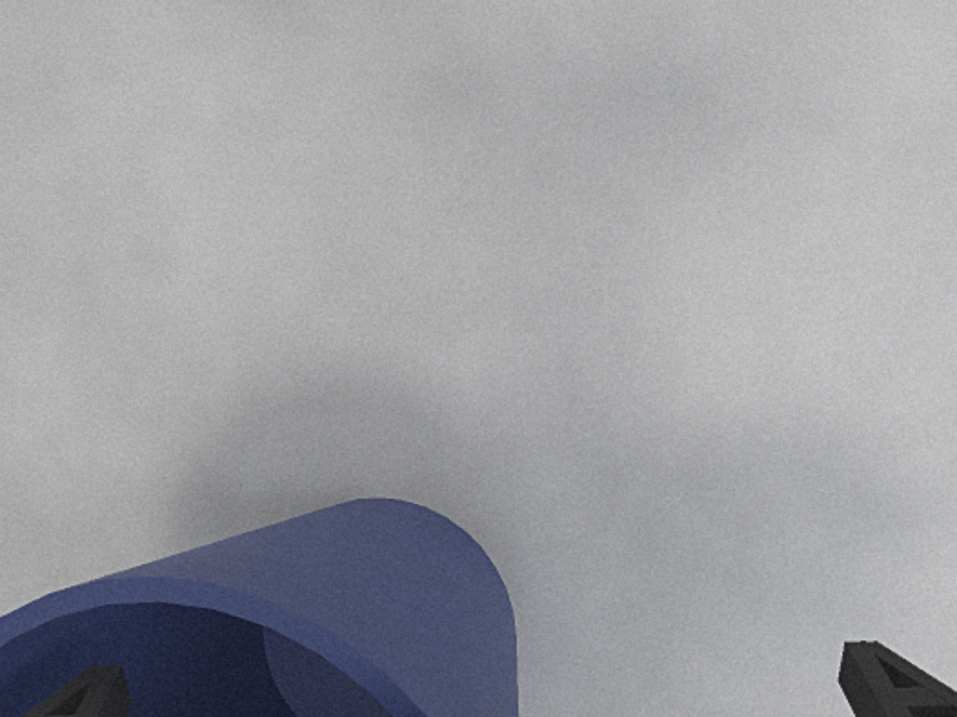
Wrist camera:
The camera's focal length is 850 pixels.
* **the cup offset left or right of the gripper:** 0.049 m left
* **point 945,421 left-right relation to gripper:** right
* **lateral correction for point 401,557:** left
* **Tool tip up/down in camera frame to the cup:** down
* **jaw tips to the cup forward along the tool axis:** 0.054 m
